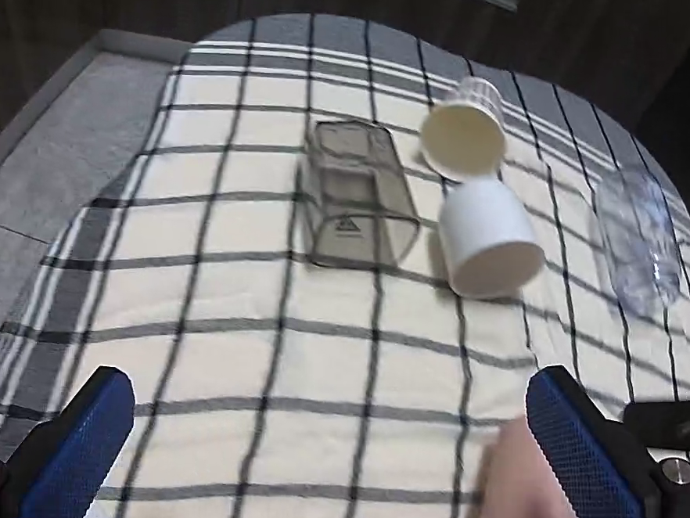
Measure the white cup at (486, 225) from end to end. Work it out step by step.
Actual span ≈ 8.4 cm
Opposite edges: (475, 179), (503, 295)
Span in pixels = √((503 - 475)² + (295 - 179)²) = 119 px
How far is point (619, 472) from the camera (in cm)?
6.6
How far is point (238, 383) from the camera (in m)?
0.261
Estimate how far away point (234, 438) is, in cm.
24.1
